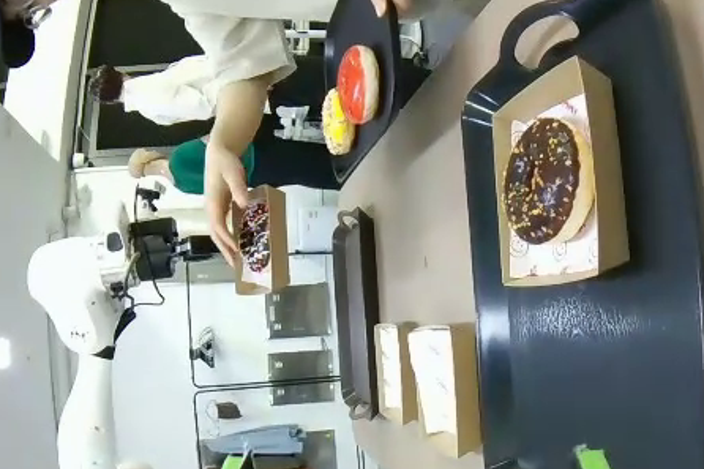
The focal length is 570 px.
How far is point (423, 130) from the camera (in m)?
0.72
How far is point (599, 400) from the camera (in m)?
0.39
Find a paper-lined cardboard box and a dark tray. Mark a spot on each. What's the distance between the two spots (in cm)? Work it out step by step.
Paper-lined cardboard box: pixel (573, 92), depth ≈ 34.8 cm
Dark tray: pixel (355, 270), depth ≈ 104.0 cm
Gap in the image plane ≈ 21.6 cm
Depth gap = 104.0 − 34.8 = 69.2 cm
Total distance = √(gap in the image plane² + depth gap²) = √(21.6² + 69.2²) = 72.5 cm
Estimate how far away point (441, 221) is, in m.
0.68
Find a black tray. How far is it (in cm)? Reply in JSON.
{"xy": [600, 363], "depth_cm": 38.8}
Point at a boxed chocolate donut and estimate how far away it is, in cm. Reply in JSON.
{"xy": [562, 223], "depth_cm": 36.8}
